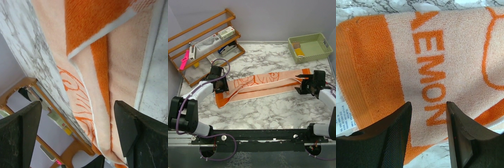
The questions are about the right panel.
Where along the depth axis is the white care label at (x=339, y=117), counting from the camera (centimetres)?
15.1

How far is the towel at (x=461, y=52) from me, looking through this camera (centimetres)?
15.3

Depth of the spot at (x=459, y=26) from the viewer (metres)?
0.143

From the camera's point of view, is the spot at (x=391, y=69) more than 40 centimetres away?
nope

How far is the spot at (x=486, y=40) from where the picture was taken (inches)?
6.0

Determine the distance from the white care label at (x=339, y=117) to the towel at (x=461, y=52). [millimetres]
135

